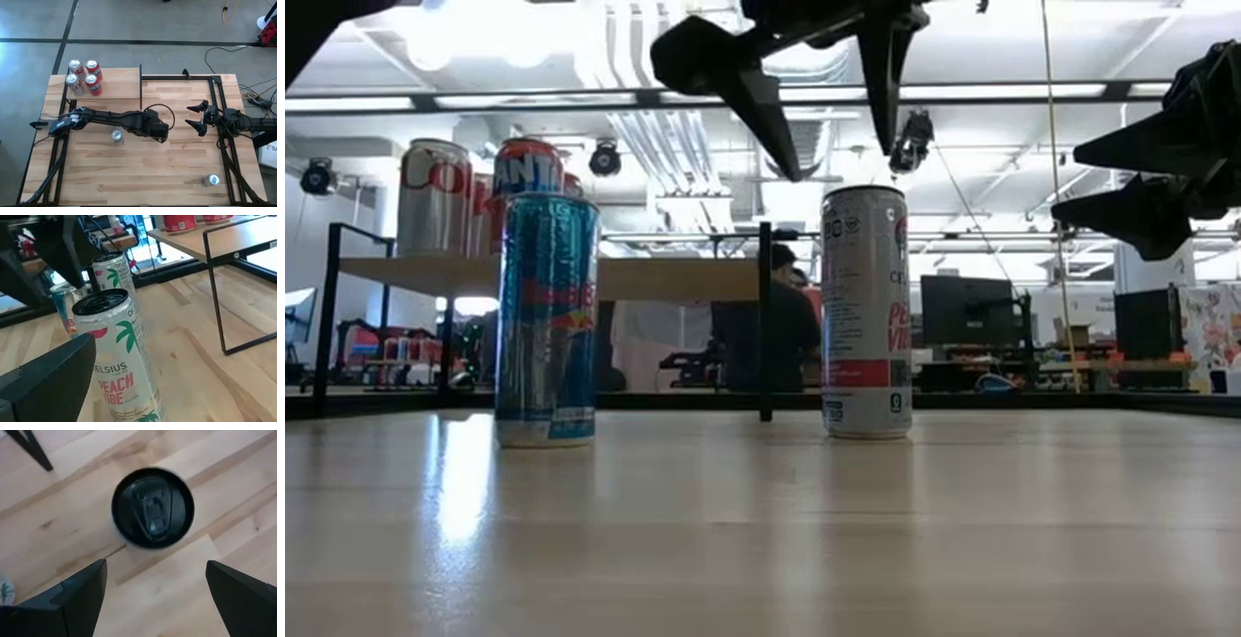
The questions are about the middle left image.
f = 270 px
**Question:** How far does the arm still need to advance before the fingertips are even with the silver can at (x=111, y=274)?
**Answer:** About 12.7 in

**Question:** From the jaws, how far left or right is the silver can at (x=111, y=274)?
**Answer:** Left: 3.9 in

